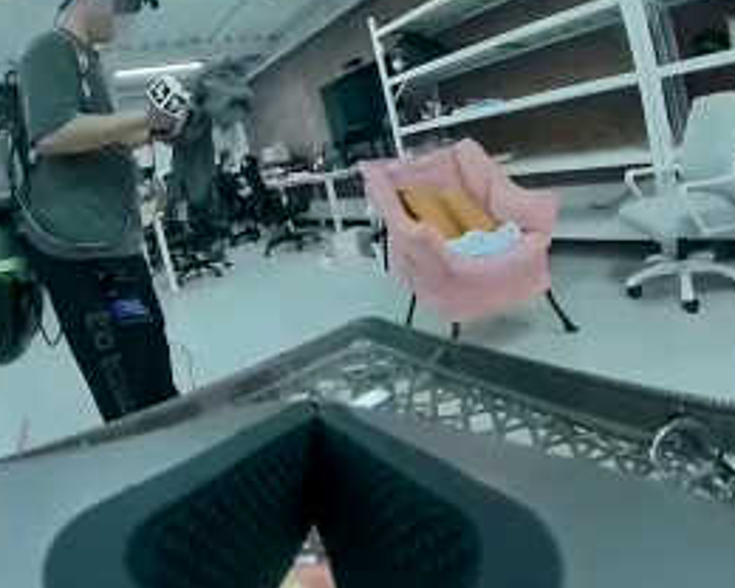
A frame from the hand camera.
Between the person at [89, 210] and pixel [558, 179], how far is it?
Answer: Straight line: 8.4 ft.
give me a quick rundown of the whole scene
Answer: The view looks over a mesh basket in a workshop-style office, with dark gripper jaws in the foreground. A person in a cap stands on the left holding some dark fabric, and an armchair with cushions and a light blue cloth sits near the middle. Behind are white shelves, desks, office chairs and a dark screen.
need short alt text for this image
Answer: Gripper view over a mesh basket in an office, with a standing person and an armchair in front of shelves.
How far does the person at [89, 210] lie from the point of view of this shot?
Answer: Approximately 2.6 ft.
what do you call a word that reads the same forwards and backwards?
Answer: It's called a palindrome, like "level".
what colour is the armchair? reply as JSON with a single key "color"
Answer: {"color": "pink"}
